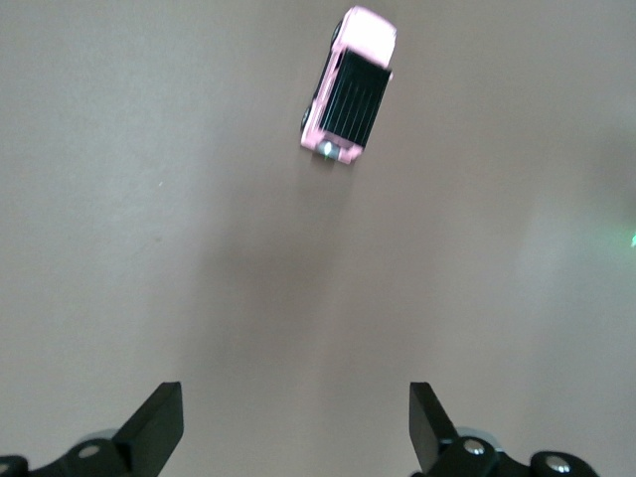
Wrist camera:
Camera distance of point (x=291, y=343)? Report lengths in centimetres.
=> 36.4 centimetres
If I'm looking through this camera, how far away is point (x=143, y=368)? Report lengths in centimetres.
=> 32.8 centimetres
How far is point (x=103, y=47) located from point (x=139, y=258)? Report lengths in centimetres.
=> 16.6 centimetres
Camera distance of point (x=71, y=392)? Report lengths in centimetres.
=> 31.3 centimetres
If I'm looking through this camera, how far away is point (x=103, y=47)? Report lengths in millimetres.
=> 292 millimetres
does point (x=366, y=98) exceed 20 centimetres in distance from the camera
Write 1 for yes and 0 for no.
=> 1
